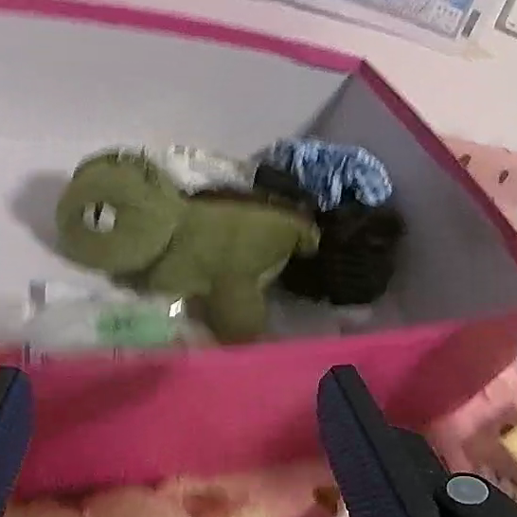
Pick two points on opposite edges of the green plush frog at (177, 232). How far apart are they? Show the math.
True span ≈ 11.1 cm
Endpoints: (72, 176), (269, 282)
Span in the image = √((269 − 72)² + (282 − 176)²) = 224 px
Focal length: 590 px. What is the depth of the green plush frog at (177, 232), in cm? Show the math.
Distance = focal length × true span / span in the image = 590 × 11.1 / 224 = 29.2 cm
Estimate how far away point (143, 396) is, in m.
0.163
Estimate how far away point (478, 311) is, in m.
0.311
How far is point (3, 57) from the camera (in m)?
0.325
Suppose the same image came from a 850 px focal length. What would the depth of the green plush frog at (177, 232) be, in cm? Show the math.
Distance = focal length × true span / span in the image = 850 × 11.1 / 224 = 42.1 cm
